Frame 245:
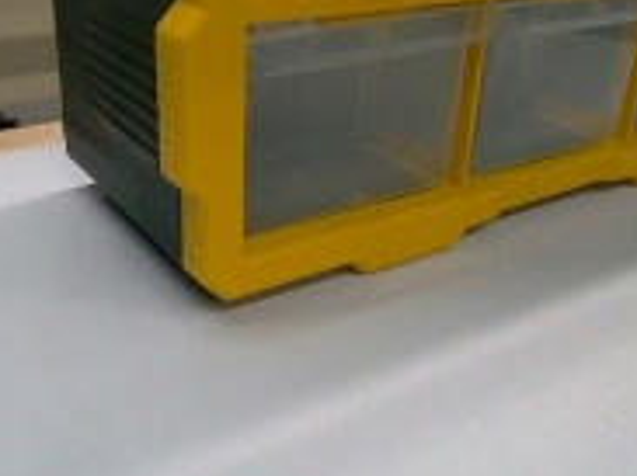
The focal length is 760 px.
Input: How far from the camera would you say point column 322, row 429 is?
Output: 23.6 cm
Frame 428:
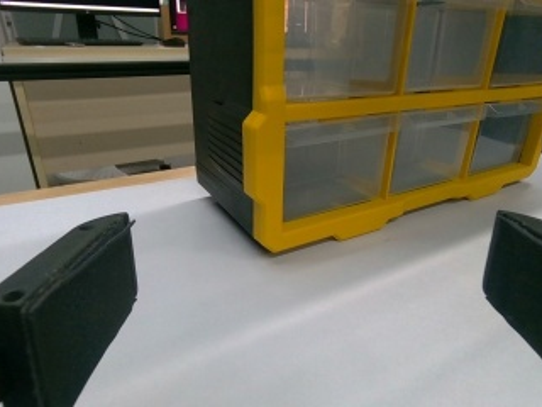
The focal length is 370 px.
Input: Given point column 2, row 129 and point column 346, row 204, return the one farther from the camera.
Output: point column 2, row 129
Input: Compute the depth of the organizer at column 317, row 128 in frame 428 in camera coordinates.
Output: 26.8 cm
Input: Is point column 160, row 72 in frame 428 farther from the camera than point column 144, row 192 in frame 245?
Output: yes
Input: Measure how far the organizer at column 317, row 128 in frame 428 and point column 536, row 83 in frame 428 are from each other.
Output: 30.3 cm
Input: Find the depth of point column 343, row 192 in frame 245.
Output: 31.3 cm
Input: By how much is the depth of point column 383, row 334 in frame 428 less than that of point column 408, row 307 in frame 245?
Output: 8.1 cm
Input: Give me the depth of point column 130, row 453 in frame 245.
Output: 22.0 cm
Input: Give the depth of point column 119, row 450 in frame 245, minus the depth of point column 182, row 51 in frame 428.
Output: -116.5 cm
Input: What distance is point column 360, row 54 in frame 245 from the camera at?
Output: 27.2 cm
